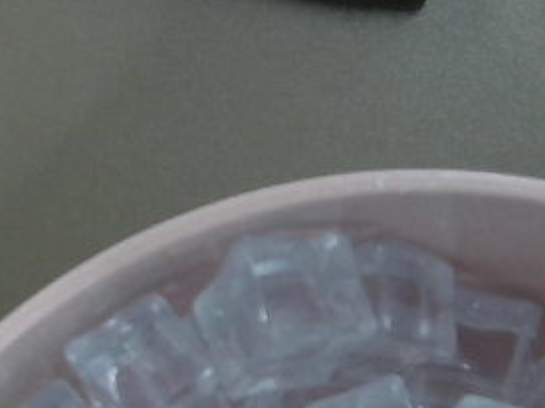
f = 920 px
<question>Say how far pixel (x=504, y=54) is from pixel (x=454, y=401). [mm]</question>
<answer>106 millimetres</answer>
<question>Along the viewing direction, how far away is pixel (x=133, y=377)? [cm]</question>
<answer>16.8 centimetres</answer>
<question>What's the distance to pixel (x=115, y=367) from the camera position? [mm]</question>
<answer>167 millimetres</answer>
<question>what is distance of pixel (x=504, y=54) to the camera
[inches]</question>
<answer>9.8 inches</answer>
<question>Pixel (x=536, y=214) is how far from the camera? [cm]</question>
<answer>16.7 centimetres</answer>
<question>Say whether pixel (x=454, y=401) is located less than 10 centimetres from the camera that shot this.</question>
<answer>no</answer>
